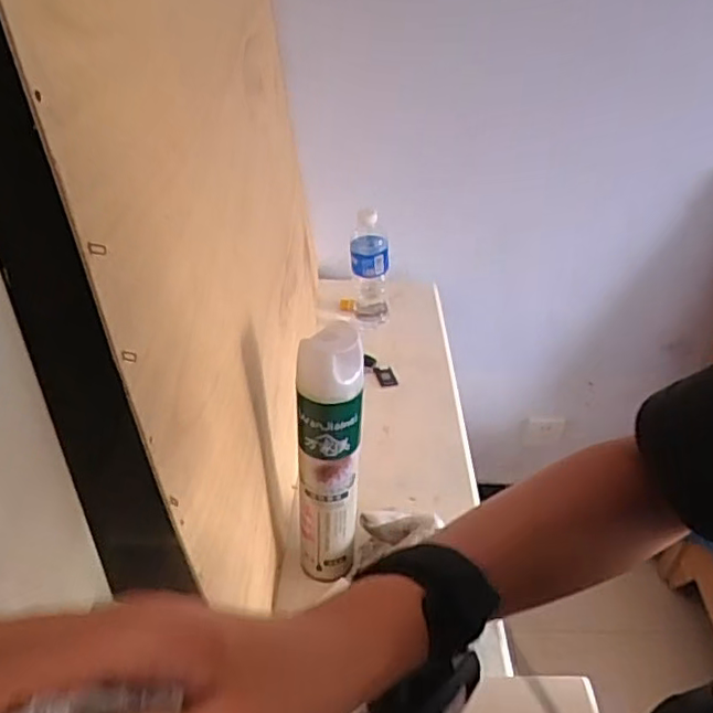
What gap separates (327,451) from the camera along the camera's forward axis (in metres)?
0.676

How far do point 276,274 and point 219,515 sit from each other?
0.338 metres

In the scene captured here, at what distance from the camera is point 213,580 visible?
0.534 metres

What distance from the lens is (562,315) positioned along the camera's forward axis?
4.954 feet

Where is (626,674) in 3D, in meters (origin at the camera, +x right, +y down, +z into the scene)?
(0.243, 0.287, 0.614)

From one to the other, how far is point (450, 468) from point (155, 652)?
0.803m

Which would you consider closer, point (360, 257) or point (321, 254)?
point (360, 257)

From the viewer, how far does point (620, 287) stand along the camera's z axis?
1455 mm

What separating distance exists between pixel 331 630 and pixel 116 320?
0.215 m

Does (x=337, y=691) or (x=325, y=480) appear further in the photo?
(x=325, y=480)

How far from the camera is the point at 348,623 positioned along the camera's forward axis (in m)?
0.252

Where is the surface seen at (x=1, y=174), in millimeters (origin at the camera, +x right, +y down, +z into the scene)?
(-178, -91, 341)

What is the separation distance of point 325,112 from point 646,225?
0.659m

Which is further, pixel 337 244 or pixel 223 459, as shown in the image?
pixel 337 244

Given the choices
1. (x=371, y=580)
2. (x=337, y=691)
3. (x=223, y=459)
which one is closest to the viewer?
(x=337, y=691)

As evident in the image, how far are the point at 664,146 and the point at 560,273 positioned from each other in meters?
0.343

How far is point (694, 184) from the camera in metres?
1.214

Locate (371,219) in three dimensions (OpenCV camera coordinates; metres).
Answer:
(0.025, -0.231, 1.144)

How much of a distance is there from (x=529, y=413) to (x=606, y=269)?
1.637ft

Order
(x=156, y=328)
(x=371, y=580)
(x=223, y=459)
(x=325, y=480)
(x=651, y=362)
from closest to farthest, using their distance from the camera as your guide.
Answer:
1. (x=371, y=580)
2. (x=156, y=328)
3. (x=223, y=459)
4. (x=325, y=480)
5. (x=651, y=362)

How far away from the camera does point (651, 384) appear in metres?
1.648

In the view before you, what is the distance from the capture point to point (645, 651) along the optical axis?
0.616 metres

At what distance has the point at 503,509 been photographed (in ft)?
1.148
